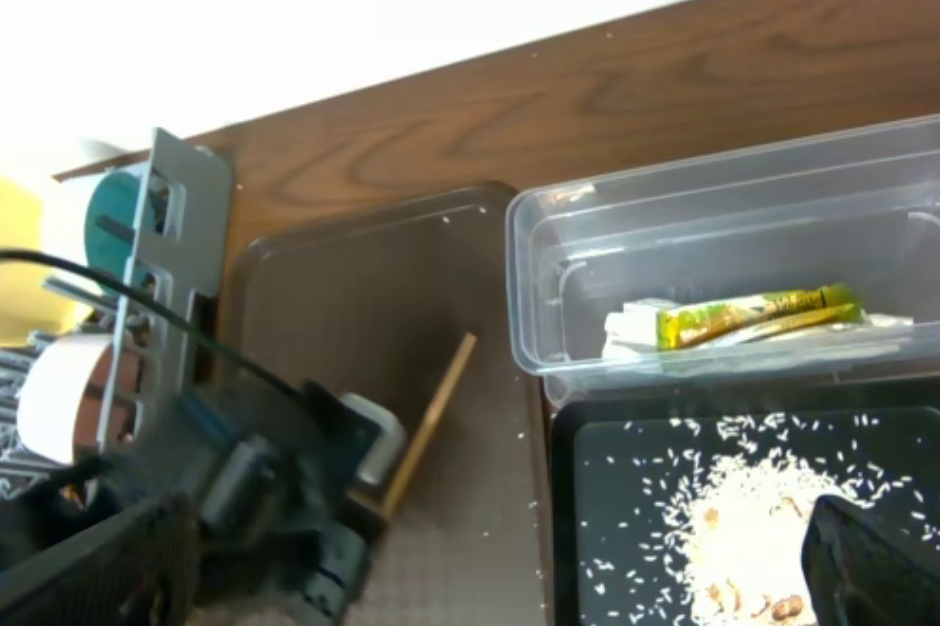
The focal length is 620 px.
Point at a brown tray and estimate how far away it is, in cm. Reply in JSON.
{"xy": [361, 293], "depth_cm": 56.3}
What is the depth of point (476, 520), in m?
0.463
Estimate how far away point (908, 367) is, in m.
0.406
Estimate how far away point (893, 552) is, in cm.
7.5
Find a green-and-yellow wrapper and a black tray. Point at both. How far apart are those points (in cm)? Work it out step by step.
Green-and-yellow wrapper: pixel (690, 325), depth ≈ 42.8 cm
Black tray: pixel (935, 410), depth ≈ 39.5 cm
Offset across the image ≈ 15.9 cm
Depth offset = 42.8 - 39.5 = 3.3 cm
Distance = √(offset across the image² + depth offset²) = √(15.9² + 3.3²) = 16.2 cm
